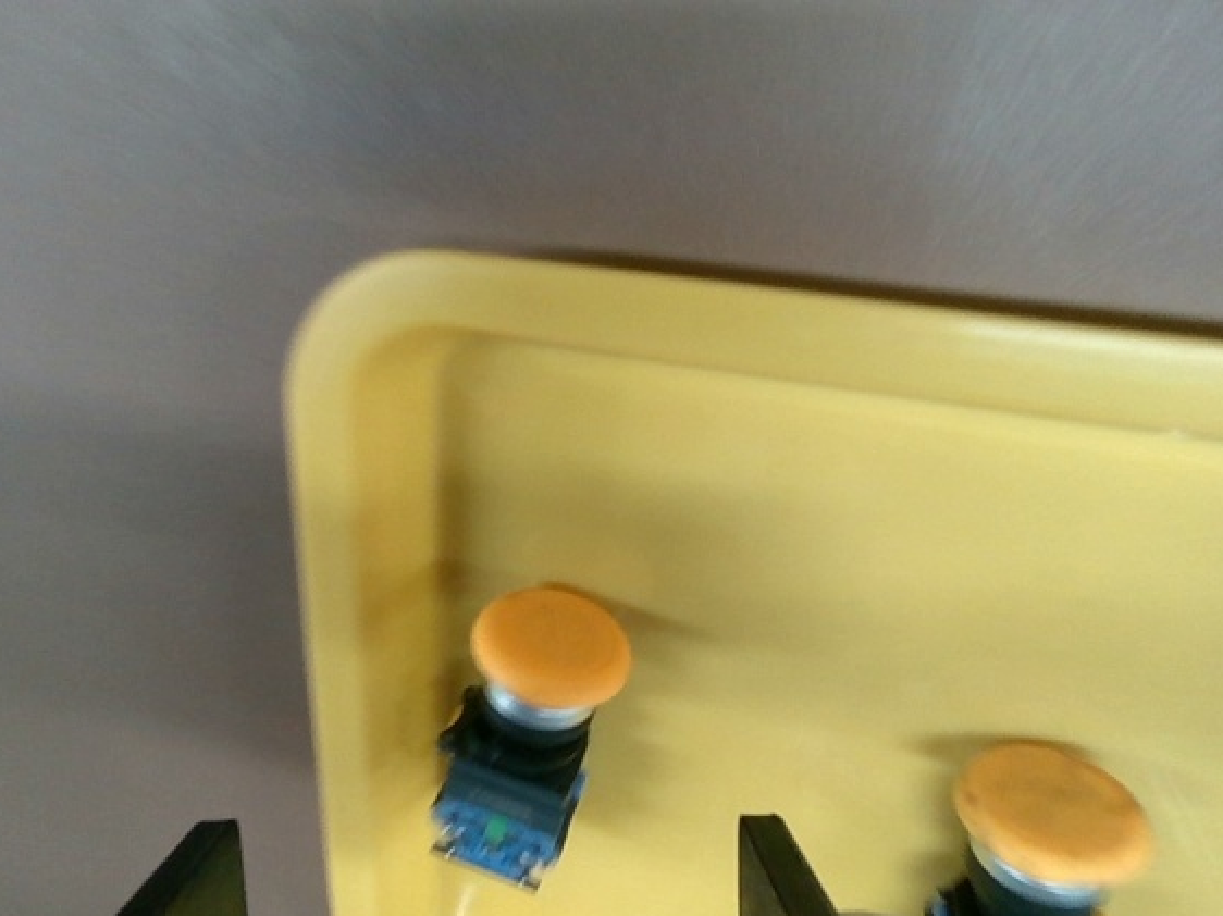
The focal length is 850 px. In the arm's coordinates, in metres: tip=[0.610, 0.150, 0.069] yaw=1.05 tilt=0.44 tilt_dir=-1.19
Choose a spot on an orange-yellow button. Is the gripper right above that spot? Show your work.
Orange-yellow button: pixel (545, 642)
Going straight down, the gripper lands at: (553, 693)
Offset right in the picture ≈ -0.005 m
Offset up in the picture ≈ 0.006 m
Picture right, in the arm's axes = (cos(yaw), sin(yaw)) = (cos(1.05), sin(1.05)) = (0.498, 0.867)
Picture up, in the arm's axes = (-sin(yaw), cos(yaw)) = (-0.867, 0.498)
Move = offset right × picture right + offset up × picture up = -0.005 × (0.498, 0.867) + 0.006 × (-0.867, 0.498) = (-0.008, -0.001) m
Goal = tip + move = (0.610, 0.150) + (-0.008, -0.001) = (0.602, 0.149) m
Length of the move = √((-0.008)² + (-0.001)²) = 0.008 m
Lined up (within 0.02 m)? 0.008 < 0.02, so yes
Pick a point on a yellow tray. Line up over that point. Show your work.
Yellow tray: pixel (886, 538)
Going straight down, the gripper lands at: (553, 693)
Offset right in the picture ≈ 0.073 m
Offset up in the picture ≈ 0.036 m
Picture right, in the arm's axes = (cos(yaw), sin(yaw)) = (cos(1.05), sin(1.05)) = (0.498, 0.867)
Picture up, in the arm's axes = (-sin(yaw), cos(yaw)) = (-0.867, 0.498)
Move = offset right × picture right + offset up × picture up = 0.073 × (0.498, 0.867) + 0.036 × (-0.867, 0.498) = (0.005, 0.081) m
Goal = tip + move = (0.610, 0.150) + (0.005, 0.081) = (0.615, 0.231) m
Length of the move = √(0.005² + 0.081²) = 0.081 m
Lined up to begin with (within 0.02 m)? 0.081 ≥ 0.02, so no
